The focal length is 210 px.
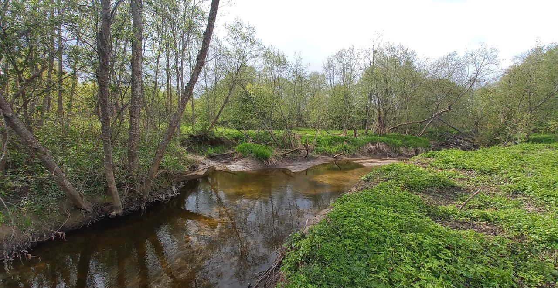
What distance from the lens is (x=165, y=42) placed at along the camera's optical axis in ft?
20.5

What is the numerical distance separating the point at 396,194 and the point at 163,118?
35.0 feet

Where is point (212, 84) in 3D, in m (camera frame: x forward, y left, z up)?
(18.12, 5.69, 5.03)

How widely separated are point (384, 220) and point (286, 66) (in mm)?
13304

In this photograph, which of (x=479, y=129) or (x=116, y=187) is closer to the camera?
(x=116, y=187)

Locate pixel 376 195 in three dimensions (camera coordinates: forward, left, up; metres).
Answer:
(6.56, -3.00, -1.58)

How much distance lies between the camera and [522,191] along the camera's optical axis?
664cm

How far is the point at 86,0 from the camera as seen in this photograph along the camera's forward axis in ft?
17.5

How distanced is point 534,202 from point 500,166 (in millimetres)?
4363

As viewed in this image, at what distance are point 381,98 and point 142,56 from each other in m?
21.2

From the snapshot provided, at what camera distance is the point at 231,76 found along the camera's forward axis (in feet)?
49.3

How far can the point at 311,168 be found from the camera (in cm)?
1602

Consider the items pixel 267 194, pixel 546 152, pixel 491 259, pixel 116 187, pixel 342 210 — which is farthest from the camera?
pixel 546 152

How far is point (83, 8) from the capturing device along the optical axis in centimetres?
515

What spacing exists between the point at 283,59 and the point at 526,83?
2009cm

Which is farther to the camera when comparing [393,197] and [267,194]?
[267,194]

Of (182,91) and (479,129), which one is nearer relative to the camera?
(182,91)

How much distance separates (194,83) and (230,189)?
19.1ft

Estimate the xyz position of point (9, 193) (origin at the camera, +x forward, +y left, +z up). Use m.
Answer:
(5.53, 6.99, -1.30)

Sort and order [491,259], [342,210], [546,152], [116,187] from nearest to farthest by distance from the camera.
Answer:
[491,259] → [342,210] → [116,187] → [546,152]

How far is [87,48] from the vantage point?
6.12 m

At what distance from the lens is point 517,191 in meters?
6.71

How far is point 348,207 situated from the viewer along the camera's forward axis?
5727 millimetres
